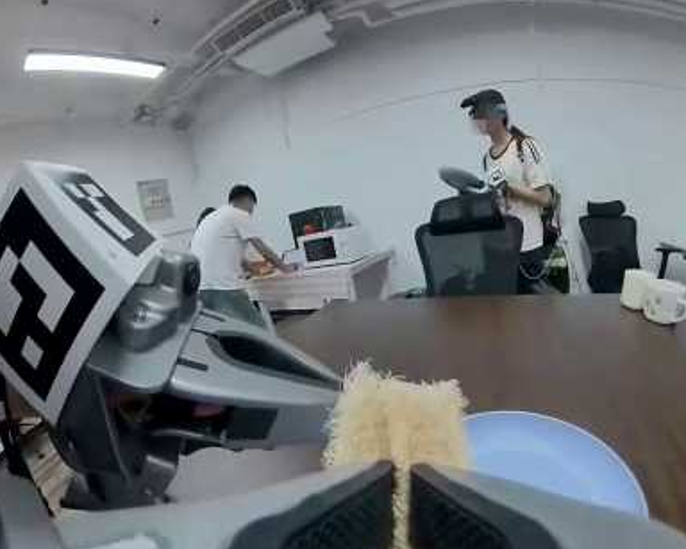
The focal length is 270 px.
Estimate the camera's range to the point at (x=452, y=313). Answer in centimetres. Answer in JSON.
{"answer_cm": 71.0}
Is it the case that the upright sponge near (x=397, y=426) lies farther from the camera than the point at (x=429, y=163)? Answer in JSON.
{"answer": false}
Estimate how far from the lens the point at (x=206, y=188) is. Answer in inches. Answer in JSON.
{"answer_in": 158.4}
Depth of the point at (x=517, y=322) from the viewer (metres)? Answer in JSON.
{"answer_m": 0.573}
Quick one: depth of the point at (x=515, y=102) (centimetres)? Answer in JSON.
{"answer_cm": 214.9}
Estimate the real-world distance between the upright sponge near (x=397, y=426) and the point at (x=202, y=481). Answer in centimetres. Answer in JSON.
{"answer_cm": 36.9}
